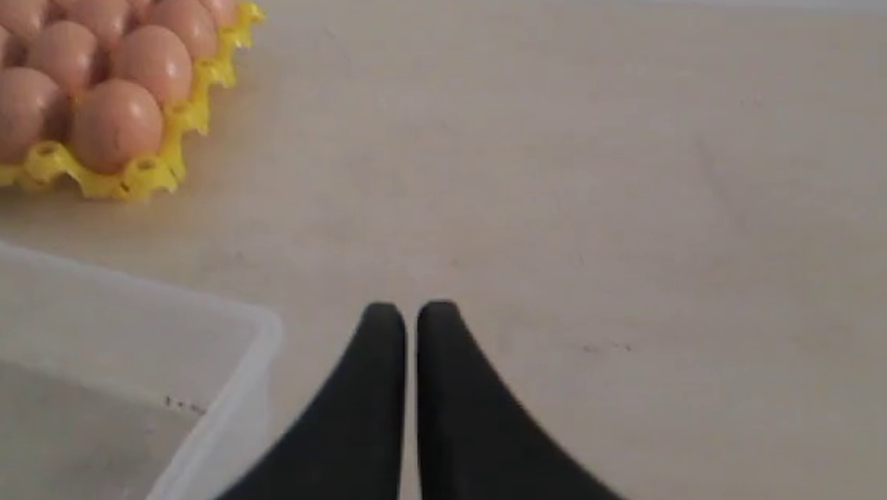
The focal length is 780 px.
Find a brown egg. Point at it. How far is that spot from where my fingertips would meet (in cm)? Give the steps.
Where the fingertips would meet: pixel (416, 354), depth ≈ 12.0 cm
Brown egg: pixel (117, 117), depth ≈ 39.2 cm
Ahead = object depth - fingertip depth = 39.2 - 12.0 = 27.2 cm
Right of the fingertips ≈ -15.1 cm
Down from the fingertips ≈ -4.7 cm
Total distance = √(ahead² + right² + down²) = √(27.2² + (-15.1)² + (-4.7)²) = 31.5 cm
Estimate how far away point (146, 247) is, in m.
0.39
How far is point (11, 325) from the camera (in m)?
0.34
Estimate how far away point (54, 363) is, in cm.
33.3
